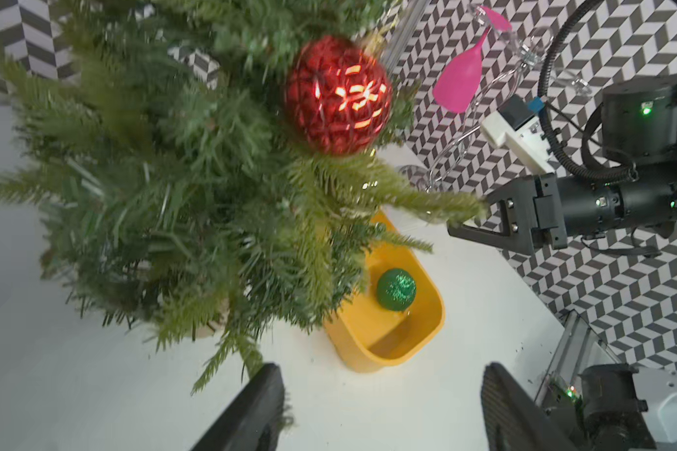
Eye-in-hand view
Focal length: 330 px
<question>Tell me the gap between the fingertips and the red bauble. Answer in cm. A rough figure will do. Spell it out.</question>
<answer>ten centimetres</answer>
